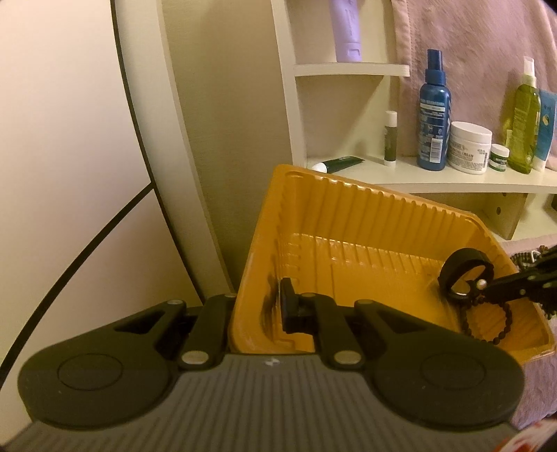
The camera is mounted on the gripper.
### Depth estimate for the spot at (298, 105), please. (in cm) A rough figure will do. Tell me briefly.
Close to 24 cm.

### For this image, is the spot at (55, 212) less than 33 cm away from the camera? Return a boolean.
True

### Is the distance from the camera to the spot at (374, 81) smaller than the distance from the camera to the spot at (234, 217)? Return a boolean.
True

